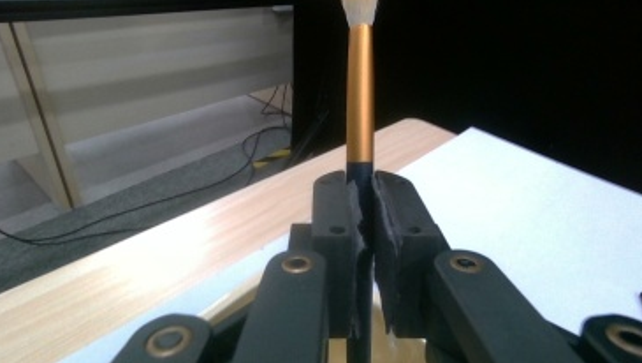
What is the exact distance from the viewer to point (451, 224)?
14.59 inches

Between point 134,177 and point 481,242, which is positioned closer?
point 481,242

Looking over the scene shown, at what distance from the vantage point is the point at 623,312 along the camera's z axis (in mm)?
298

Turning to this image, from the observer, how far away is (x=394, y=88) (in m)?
1.264

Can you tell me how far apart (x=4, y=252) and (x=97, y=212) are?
275 millimetres

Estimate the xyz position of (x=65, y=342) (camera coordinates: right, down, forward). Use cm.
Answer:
(-17.0, 10.7, 25.4)

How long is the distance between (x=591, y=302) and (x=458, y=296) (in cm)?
32.1

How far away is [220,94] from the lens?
1581mm

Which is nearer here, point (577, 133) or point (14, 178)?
point (577, 133)

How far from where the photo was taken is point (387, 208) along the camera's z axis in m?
0.088

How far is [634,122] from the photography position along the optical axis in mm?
791

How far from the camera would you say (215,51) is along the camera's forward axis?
1473 millimetres

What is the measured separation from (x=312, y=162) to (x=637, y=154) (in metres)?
0.766

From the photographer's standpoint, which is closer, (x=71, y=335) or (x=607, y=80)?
(x=71, y=335)

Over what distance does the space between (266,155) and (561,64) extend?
122.5 cm

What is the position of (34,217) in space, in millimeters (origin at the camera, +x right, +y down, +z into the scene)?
(-948, 120, 1262)

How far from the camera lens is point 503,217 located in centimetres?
38.9

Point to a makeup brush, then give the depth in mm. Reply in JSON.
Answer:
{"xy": [359, 81], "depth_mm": 102}
